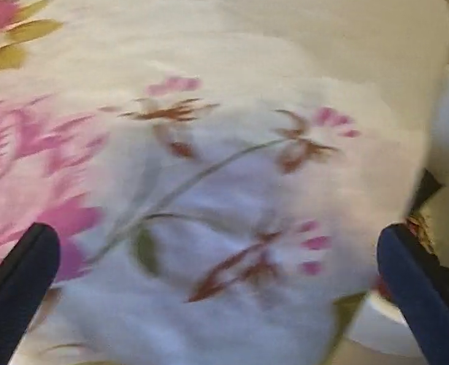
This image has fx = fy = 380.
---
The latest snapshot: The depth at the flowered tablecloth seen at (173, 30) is 22 cm.
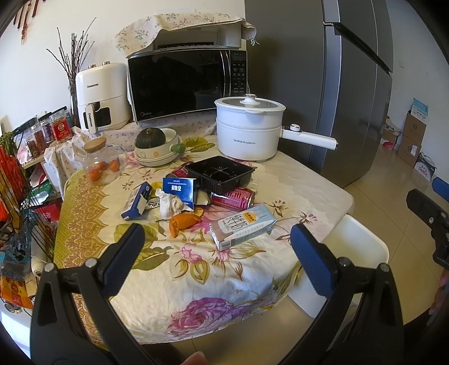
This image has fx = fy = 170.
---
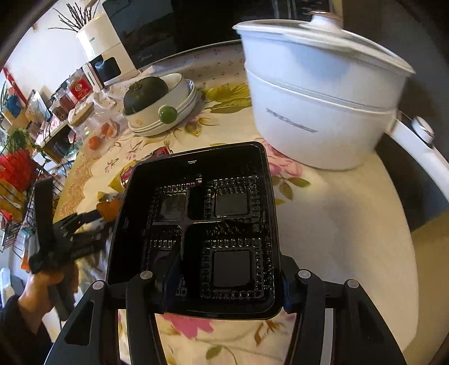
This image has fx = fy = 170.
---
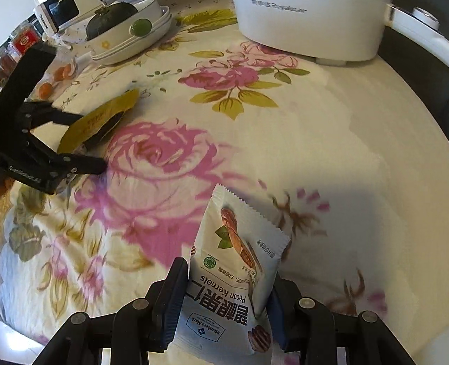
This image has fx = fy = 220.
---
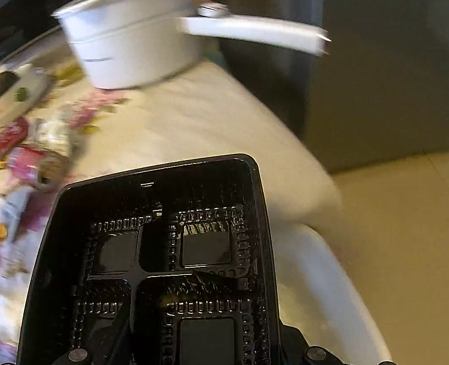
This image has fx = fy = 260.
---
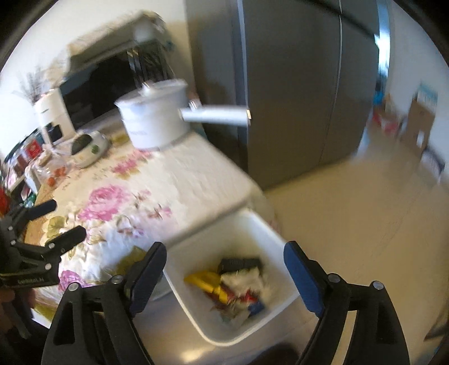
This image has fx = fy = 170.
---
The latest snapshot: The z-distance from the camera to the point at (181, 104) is 45 cm.
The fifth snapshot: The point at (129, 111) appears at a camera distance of 36 cm.
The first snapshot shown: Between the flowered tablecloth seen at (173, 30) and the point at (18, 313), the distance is 19 cm.
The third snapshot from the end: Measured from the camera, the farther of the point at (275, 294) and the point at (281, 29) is the point at (281, 29).
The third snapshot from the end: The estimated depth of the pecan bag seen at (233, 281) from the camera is 9 cm.
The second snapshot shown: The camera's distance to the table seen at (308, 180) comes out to 46 cm.
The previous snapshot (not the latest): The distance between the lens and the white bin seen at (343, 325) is 25 cm.
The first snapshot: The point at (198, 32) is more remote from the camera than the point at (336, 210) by 5 cm.
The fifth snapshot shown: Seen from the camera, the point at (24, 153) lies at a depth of 26 cm.
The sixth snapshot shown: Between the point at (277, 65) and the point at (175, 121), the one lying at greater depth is the point at (175, 121).
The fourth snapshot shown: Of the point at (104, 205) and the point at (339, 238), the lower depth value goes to the point at (339, 238).
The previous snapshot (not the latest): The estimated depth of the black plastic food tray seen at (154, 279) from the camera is 10 cm.
